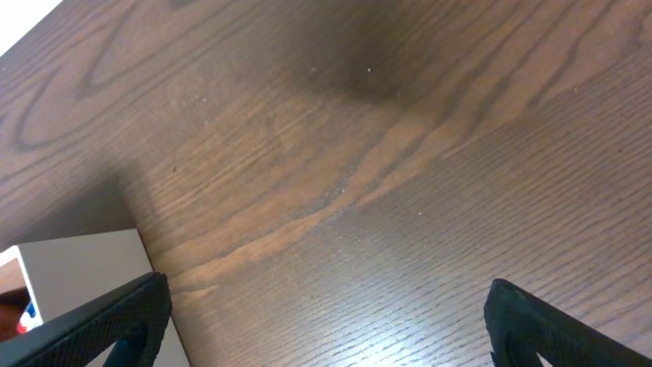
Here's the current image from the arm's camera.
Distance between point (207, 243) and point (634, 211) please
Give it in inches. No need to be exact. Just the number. 13
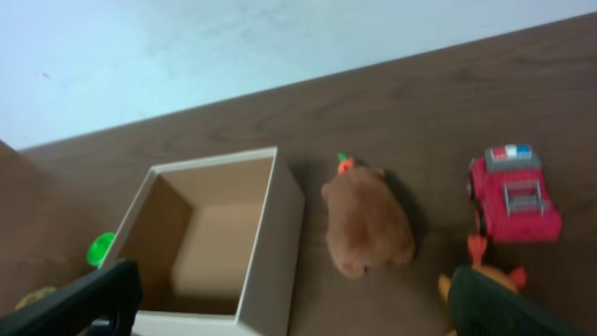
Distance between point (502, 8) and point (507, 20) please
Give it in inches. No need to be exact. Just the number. 1
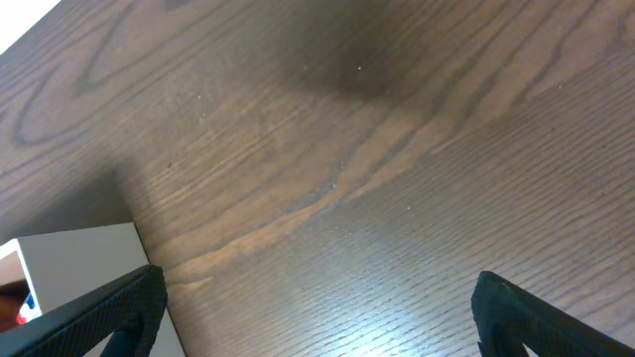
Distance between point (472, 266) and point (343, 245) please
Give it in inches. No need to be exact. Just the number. 4
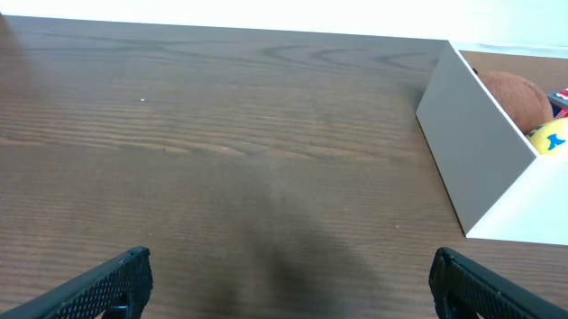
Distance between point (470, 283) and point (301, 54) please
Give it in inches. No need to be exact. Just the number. 19
